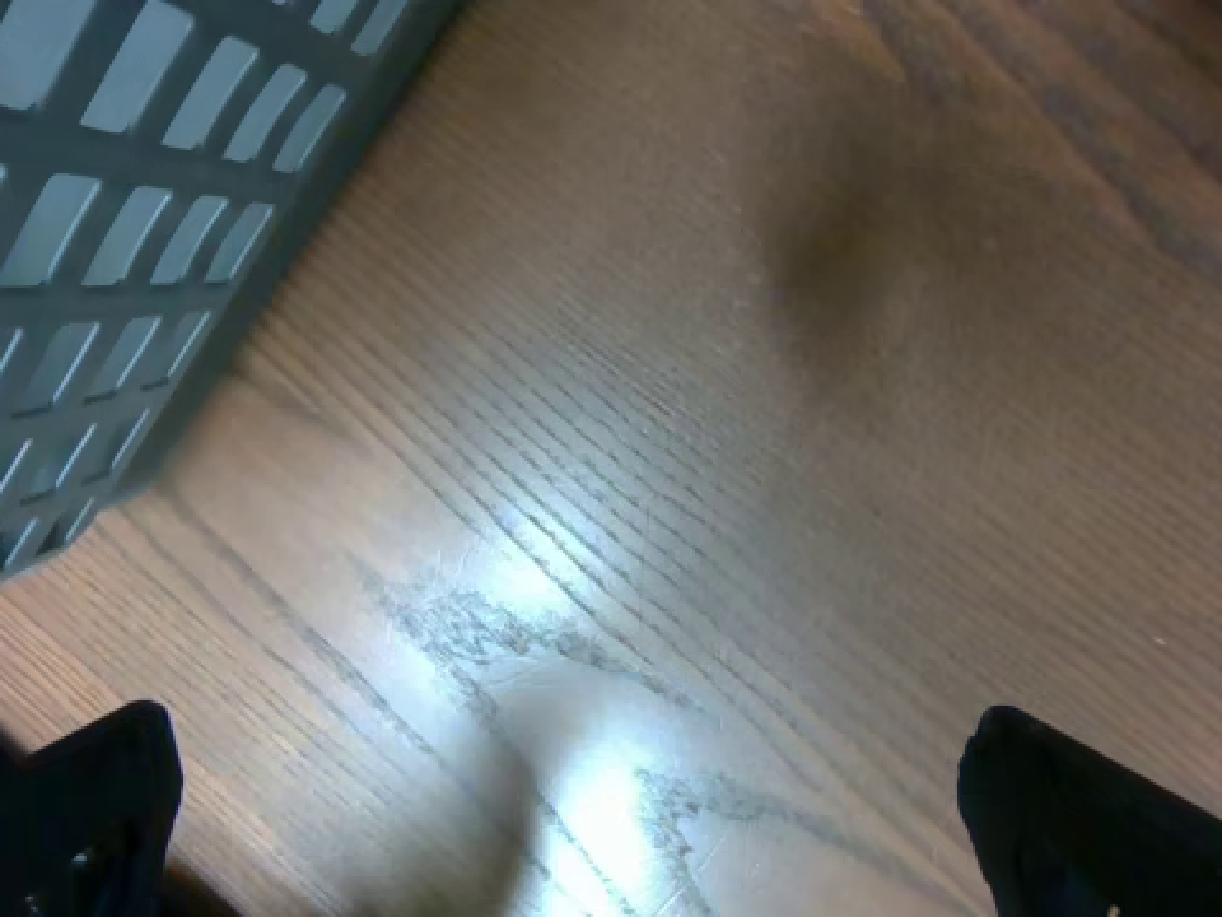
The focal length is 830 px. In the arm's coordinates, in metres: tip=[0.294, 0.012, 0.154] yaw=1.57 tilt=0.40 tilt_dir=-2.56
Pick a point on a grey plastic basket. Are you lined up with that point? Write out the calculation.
Grey plastic basket: pixel (44, 177)
Spot straight below the gripper: (682, 504)
Offset right in the picture ~ -0.104 m
Offset up in the picture ~ 0.076 m
Picture right, in the arm's axes = (cos(yaw), sin(yaw)) = (cos(1.57), sin(1.57)) = (0.001, 1.000)
Picture up, in the arm's axes = (-sin(yaw), cos(yaw)) = (-1.000, 0.001)
Move = offset right * picture right + offset up * picture up = -0.104 * (0.001, 1.000) + 0.076 * (-1.000, 0.001) = (-0.076, -0.104) m
Goal = tip + move = (0.294, 0.012) + (-0.076, -0.104) = (0.218, -0.092) m
Length of the move = sqrt((-0.076)**2 + (-0.104)**2) = 0.129 m
Lined up (within 0.02 m)? 0.129 >= 0.02, so no
